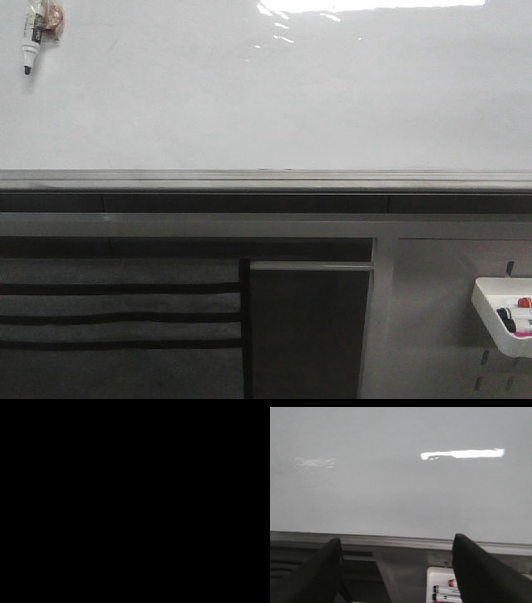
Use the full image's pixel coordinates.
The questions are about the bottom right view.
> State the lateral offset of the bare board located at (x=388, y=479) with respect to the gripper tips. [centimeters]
left by 1.3
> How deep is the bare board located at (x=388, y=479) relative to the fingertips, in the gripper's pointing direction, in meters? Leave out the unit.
0.229
